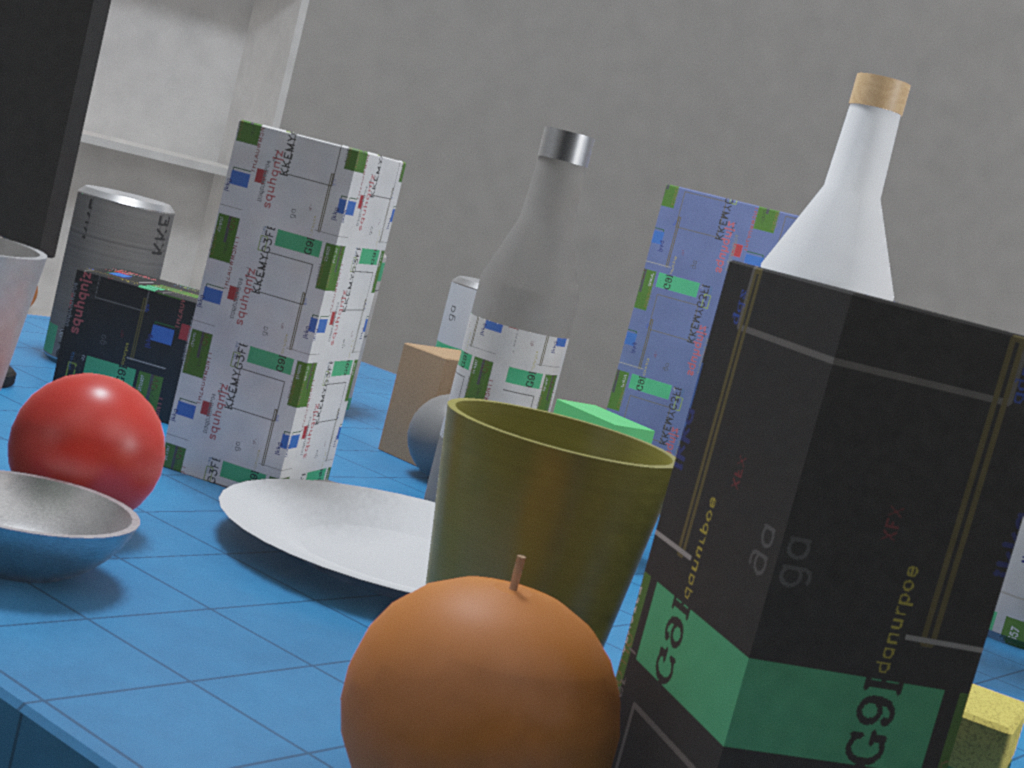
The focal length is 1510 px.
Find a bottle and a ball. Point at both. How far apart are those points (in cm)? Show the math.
Bottle: pixel (526, 292), depth ~ 86.0 cm
Ball: pixel (90, 437), depth ~ 63.1 cm
Offset in the image plane ~ 19.9 cm
Depth offset = 86.0 - 63.1 = 22.9 cm
Total distance = sqrt(offset in the image plane**2 + depth offset**2) = sqrt(19.9**2 + 22.9**2) = 30.3 cm
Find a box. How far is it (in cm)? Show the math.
Location: (281, 308)
Edge pixels: (199, 295), (363, 335)
Size in pixels = sqrt((363 - 199)**2 + (335 - 295)**2) = 169 px
Actual size ~ 9.4 cm
Distance from the camera = focal length * actual size / size in pixels = 1510 * 9.4 / 169 = 84.0 cm
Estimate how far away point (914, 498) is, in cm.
40.8
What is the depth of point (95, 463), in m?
0.631
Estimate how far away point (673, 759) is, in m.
0.431
